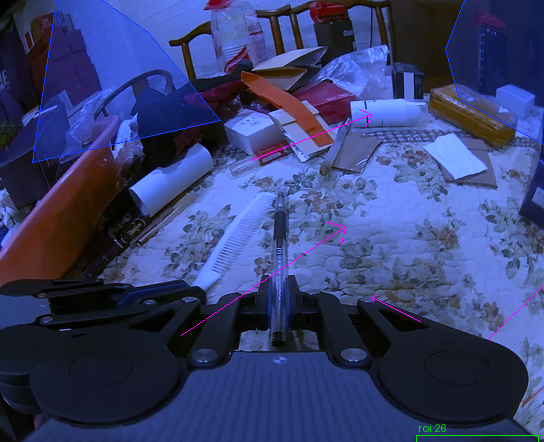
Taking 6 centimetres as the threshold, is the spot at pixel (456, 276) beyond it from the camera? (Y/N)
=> Y
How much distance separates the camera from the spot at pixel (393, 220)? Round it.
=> That's 19 centimetres.
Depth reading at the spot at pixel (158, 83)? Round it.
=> Its depth is about 119 centimetres.
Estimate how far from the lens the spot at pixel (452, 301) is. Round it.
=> 13 centimetres, roughly.
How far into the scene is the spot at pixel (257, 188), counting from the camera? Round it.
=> The spot at pixel (257, 188) sits about 26 centimetres away.
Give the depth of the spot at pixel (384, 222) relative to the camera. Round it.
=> Roughly 19 centimetres.
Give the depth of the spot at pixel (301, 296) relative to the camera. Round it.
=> It's about 10 centimetres away.
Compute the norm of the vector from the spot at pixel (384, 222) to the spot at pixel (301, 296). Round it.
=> They're about 12 centimetres apart.
